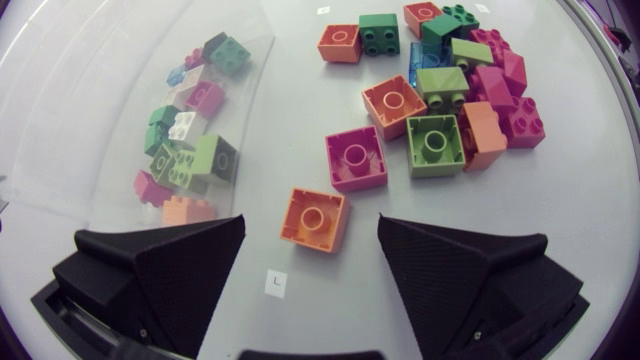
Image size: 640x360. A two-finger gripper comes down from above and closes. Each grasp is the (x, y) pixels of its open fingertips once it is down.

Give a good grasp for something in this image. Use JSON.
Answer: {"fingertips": [[281, 212], [364, 231]]}

